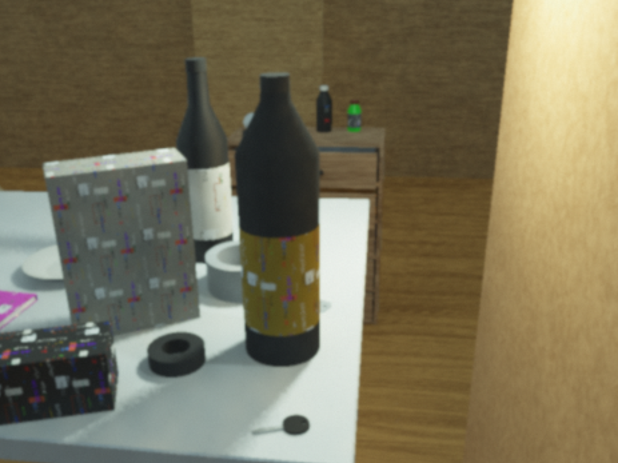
Report the point-to-point distance between the spot at (0, 352) and the box @ (50, 372).
Answer:
Around 5.5cm
Please tell me whether the key @ (288, 426) or the spot at (211, 291) is farther from the camera.
Answer:
The spot at (211, 291)
Which is closer: the box @ (50, 372), the bottle @ (206, 164)?
Answer:
The box
The bottle @ (206, 164) and the key @ (288, 426): distance?
Answer:
Around 42.9cm
How far is the spot at (374, 280) from me, looking through this camera?
Answer:
Around 232.2cm
Compute the norm of the vector from the spot at (211, 291) to the spot at (374, 280).
Answer:
Around 154.4cm
Could you tell me how far apart the spot at (35, 398) and the spot at (164, 220) really are?
Answer:
Around 24.1cm
